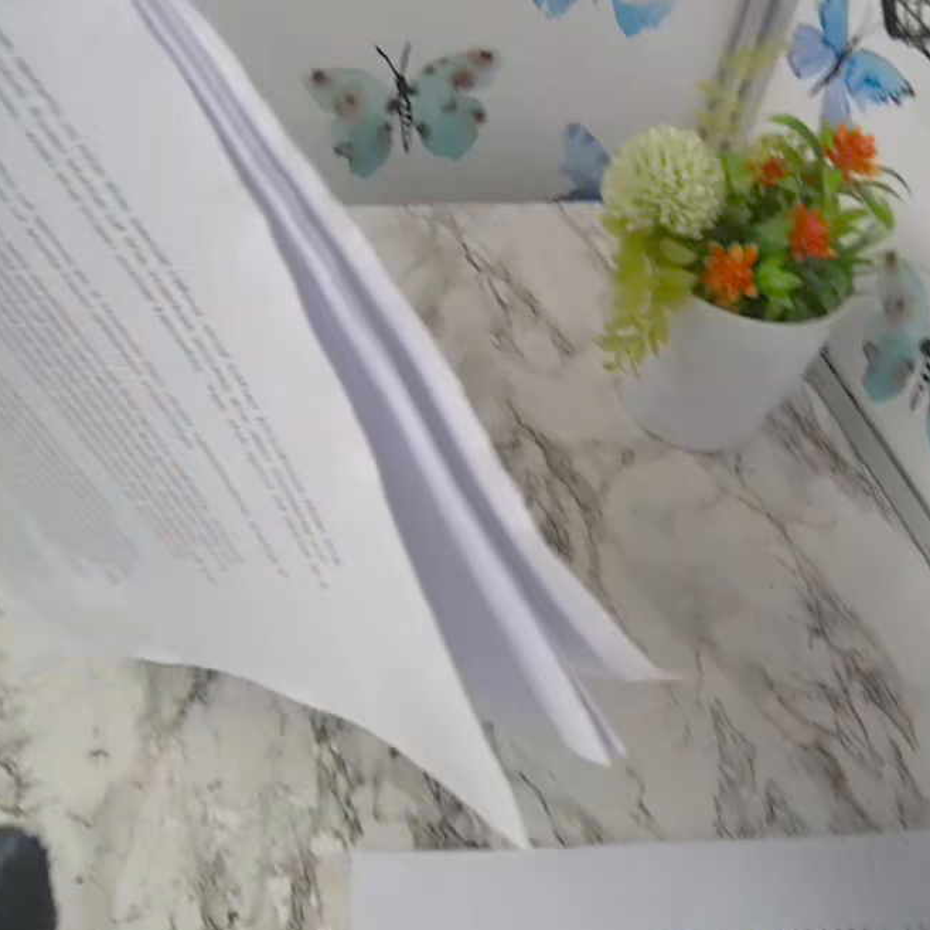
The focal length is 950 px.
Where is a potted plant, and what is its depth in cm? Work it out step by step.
Position in the image: (755, 230)
Edges: (751, 143), (751, 431)
Span in pixels = 431 − 143 = 288 px
Real span ≈ 15.0 cm
Depth = focal length × real span / span in pixels = 950 × 15.0 / 288 = 49.5 cm
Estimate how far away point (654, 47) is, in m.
0.753
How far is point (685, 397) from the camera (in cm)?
53.2
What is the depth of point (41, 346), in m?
0.188
